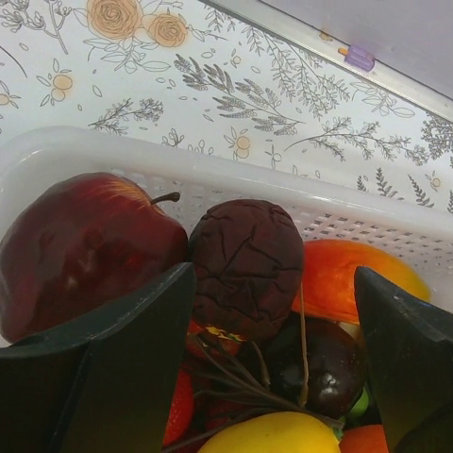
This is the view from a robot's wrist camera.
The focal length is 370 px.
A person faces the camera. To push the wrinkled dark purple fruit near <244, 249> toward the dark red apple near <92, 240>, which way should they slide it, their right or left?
Right.
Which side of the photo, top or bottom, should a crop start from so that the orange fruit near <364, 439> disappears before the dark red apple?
Bottom.
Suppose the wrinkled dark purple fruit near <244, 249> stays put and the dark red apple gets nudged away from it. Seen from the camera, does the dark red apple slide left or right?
Left.
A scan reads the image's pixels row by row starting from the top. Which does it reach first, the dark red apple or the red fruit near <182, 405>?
The dark red apple.
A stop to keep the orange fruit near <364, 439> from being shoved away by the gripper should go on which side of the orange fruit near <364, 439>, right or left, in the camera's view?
Right.
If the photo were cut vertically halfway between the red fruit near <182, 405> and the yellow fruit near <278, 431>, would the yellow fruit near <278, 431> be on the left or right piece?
Right.
